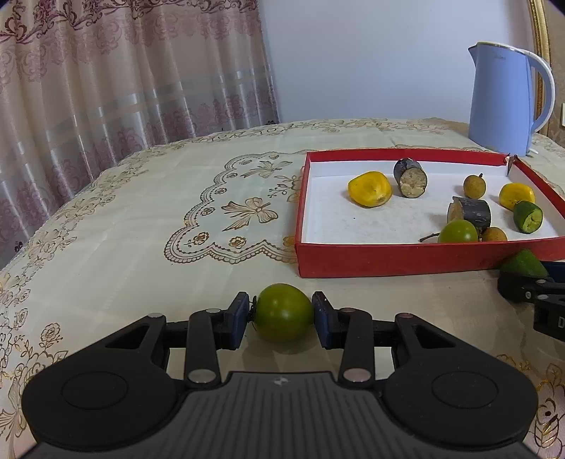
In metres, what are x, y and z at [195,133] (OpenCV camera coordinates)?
(-0.338, -0.401, 0.954)

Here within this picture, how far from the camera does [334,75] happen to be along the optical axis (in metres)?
1.06

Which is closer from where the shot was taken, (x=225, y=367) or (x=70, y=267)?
(x=225, y=367)

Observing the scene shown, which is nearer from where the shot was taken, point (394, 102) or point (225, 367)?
point (225, 367)

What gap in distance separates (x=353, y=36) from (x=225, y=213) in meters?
1.12

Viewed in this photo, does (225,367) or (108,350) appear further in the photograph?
(225,367)

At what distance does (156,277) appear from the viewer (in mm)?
224

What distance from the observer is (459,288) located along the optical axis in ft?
0.54

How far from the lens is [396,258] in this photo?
0.17 m

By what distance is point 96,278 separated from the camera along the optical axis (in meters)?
0.23

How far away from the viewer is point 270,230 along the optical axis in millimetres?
259

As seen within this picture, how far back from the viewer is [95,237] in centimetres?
30.5

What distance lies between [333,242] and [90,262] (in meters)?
0.28

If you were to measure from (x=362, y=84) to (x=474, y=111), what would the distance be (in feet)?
2.49

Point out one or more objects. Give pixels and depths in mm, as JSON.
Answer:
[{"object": "embroidered cloth", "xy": [177, 212], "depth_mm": 322}, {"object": "patterned curtain", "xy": [106, 71], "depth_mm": 612}, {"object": "round green fruit", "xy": [283, 311], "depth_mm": 130}, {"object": "red tray", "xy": [388, 256], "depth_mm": 173}]

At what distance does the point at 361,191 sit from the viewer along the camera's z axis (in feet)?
0.85

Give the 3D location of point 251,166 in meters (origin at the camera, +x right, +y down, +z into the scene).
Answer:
(-0.047, -0.110, 0.412)

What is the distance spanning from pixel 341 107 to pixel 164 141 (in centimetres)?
81.7
